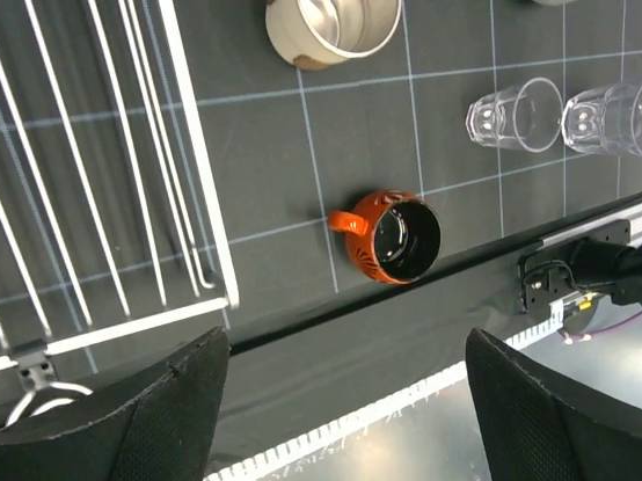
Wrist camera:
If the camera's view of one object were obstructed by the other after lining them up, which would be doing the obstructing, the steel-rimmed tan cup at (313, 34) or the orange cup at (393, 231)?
the steel-rimmed tan cup

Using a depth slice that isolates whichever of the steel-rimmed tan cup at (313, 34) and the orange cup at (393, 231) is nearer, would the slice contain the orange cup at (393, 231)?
no

